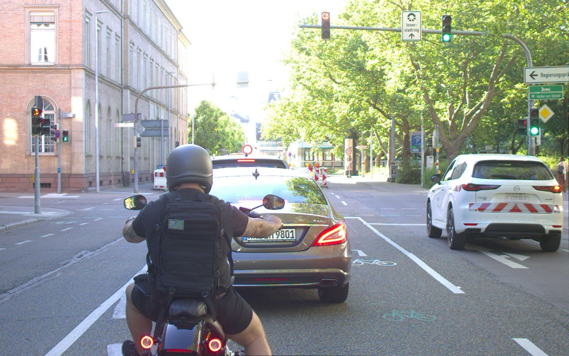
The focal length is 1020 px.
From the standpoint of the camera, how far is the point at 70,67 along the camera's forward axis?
1901 inches

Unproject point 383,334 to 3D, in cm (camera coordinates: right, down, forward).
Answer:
(90, 141, 904)

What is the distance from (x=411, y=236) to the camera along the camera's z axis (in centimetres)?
2085

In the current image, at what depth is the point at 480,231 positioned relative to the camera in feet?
54.3

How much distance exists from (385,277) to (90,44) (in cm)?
3718

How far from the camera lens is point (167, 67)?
7650cm

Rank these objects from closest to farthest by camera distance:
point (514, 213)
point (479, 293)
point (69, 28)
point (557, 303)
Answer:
point (557, 303) < point (479, 293) < point (514, 213) < point (69, 28)

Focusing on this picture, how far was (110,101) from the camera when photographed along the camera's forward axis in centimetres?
5332

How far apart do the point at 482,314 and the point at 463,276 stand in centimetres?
346

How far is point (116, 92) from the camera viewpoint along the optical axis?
55.5 metres

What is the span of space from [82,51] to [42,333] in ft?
132

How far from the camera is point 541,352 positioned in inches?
323

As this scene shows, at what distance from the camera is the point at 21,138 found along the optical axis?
48.4 metres

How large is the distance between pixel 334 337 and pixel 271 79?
142 feet

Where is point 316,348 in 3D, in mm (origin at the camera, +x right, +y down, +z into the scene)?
(276, 1405, 8279)

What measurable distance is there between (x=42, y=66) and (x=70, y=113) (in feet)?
8.48

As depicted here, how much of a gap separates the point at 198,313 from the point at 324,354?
3.00 meters

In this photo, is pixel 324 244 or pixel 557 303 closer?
pixel 324 244

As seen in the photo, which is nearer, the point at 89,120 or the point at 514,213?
the point at 514,213

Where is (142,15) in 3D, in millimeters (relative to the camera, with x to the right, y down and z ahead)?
(-8749, -9840, 63365)

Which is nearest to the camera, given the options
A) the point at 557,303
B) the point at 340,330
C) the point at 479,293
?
the point at 340,330

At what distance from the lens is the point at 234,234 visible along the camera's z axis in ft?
17.6

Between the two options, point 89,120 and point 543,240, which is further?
point 89,120
